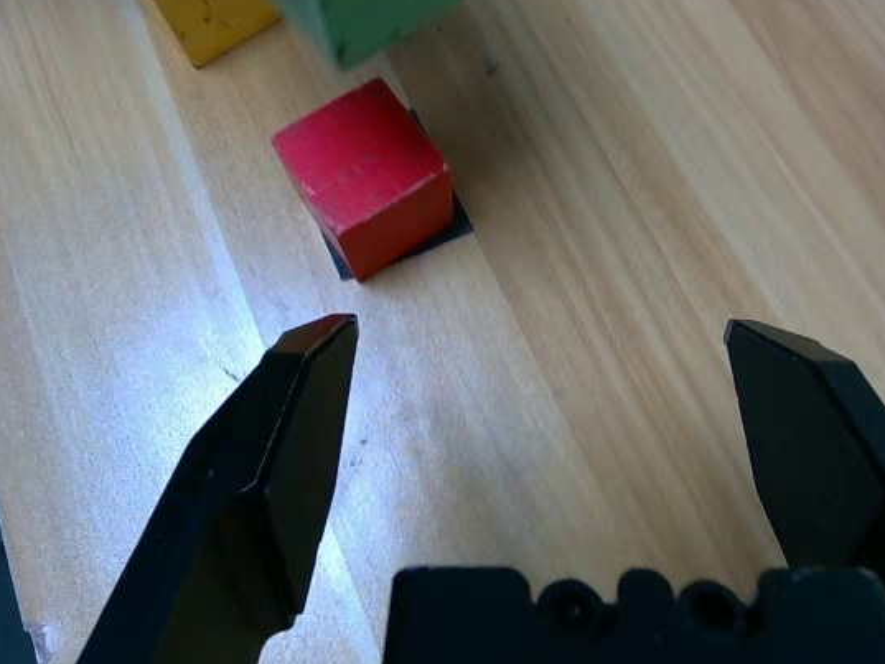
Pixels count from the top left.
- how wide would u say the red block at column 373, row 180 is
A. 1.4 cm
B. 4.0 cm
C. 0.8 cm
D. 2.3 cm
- B
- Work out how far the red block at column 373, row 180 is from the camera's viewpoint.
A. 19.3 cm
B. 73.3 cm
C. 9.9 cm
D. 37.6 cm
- A
